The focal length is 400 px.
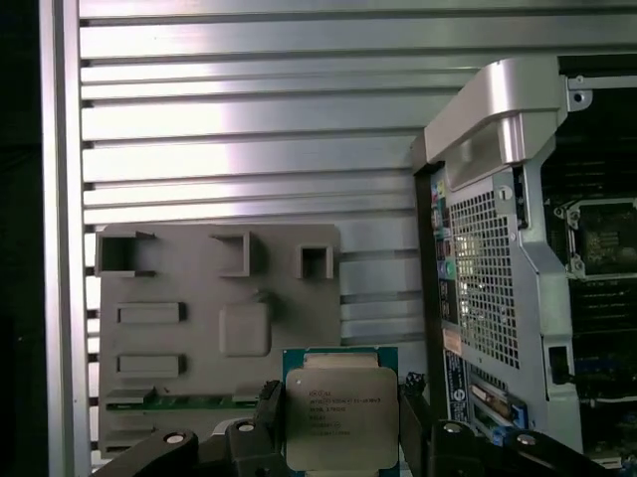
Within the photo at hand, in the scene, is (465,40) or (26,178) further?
(26,178)

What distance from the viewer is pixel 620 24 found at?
0.397 metres

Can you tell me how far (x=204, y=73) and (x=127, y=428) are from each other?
0.337m

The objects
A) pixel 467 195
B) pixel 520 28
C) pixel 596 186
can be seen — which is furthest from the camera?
pixel 520 28

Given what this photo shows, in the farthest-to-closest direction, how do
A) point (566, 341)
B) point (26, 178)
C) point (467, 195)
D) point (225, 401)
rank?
point (26, 178)
point (225, 401)
point (467, 195)
point (566, 341)

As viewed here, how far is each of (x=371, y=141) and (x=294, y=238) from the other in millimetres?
121

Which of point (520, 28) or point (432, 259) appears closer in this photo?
point (432, 259)

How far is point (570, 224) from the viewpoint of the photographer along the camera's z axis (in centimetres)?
36.2

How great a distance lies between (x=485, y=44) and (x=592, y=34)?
0.112m

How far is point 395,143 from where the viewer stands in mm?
382

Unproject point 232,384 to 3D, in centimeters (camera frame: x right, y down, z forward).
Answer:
(-7.7, 12.8, 35.8)

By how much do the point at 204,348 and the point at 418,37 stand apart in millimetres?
364

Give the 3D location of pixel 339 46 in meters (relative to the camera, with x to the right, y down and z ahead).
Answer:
(0.022, -0.194, 0.384)

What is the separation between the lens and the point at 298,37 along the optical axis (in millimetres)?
382

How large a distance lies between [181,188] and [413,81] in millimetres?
247

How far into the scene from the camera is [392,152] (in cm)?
38.1

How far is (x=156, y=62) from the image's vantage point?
0.376 metres

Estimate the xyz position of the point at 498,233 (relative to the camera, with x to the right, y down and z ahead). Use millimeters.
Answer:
(113, -7, 246)

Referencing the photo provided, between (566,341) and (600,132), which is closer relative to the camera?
(566,341)

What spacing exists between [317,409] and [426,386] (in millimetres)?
253

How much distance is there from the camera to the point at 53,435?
355 mm

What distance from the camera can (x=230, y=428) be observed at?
0.357 ft

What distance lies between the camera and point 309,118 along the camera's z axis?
37.9 cm
